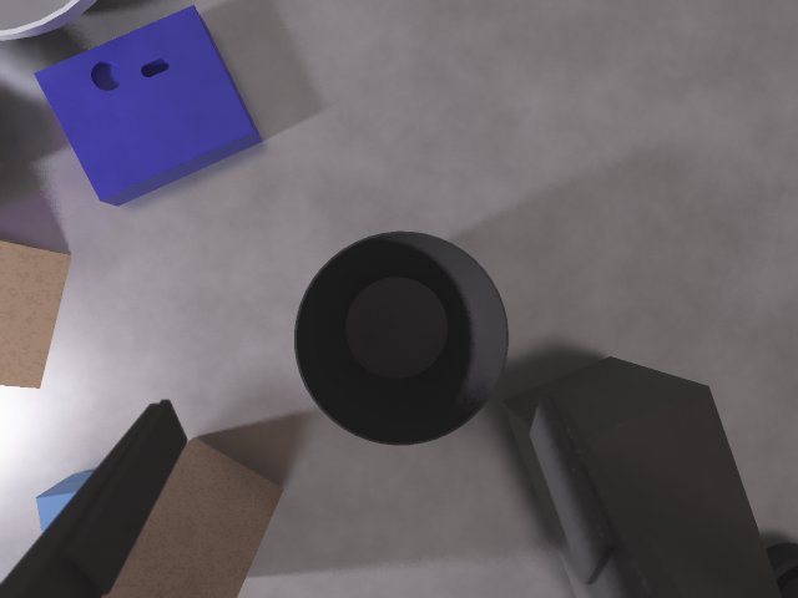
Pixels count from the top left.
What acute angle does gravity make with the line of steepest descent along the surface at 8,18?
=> 60 deg
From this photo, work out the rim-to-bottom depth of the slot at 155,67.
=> 0.008 metres
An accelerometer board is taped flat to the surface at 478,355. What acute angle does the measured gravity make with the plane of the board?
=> 22 deg
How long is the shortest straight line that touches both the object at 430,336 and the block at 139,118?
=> 0.117 metres
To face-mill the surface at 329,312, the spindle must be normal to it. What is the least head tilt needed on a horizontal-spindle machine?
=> 26 deg
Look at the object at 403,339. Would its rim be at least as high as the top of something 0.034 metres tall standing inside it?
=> yes
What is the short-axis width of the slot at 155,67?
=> 0.009 metres
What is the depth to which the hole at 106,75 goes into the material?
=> 0.005 metres
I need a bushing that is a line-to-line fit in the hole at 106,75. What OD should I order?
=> 0.020 metres
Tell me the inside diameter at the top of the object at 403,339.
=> 0.132 metres
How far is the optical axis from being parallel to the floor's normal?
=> 4 deg
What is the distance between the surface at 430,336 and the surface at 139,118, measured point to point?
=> 0.262 metres
